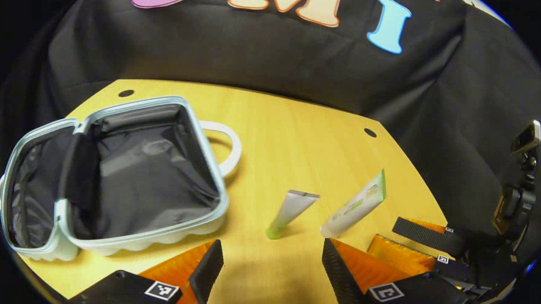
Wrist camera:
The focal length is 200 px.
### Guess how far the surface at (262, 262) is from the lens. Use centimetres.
22.6

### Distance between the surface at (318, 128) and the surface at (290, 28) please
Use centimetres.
36.2

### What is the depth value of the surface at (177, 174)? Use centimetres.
29.3

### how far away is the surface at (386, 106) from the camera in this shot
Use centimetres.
72.9

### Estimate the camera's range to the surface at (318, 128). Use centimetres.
56.0

